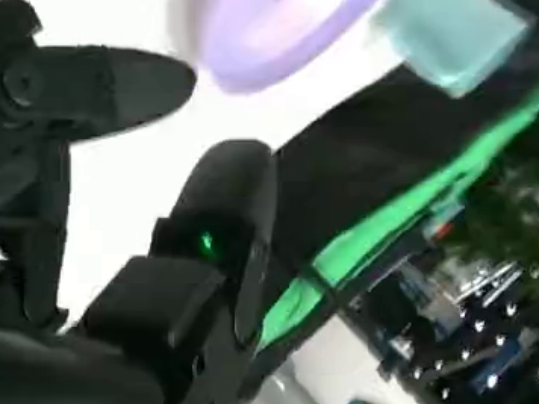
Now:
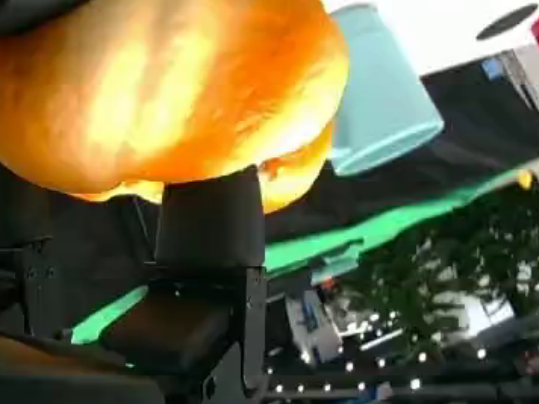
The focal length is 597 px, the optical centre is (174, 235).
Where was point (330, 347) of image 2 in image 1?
[451, 316]
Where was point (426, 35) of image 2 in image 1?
out of view
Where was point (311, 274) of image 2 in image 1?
[422, 229]
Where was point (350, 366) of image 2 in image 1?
[480, 326]
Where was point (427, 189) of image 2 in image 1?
[506, 105]
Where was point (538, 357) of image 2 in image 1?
out of view
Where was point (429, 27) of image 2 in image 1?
out of view
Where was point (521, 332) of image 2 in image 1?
out of view
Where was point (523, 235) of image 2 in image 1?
out of view
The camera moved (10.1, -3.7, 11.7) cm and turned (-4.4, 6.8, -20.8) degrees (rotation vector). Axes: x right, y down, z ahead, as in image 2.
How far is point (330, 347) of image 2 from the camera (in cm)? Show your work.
Same point in image 1: (451, 316)
Lens distortion: small
Without the rotation = (451, 316) rotated by (4.4, -6.8, 20.8) degrees = (332, 344)
Parallax in y = 344 - 347 = -3 px, too small to triangulate
Depth by eye ≈ 544.5 cm
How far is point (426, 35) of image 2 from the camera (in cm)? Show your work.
Same point in image 1: out of view, so can't triangulate
Depth by eye ≈ 50.3 cm
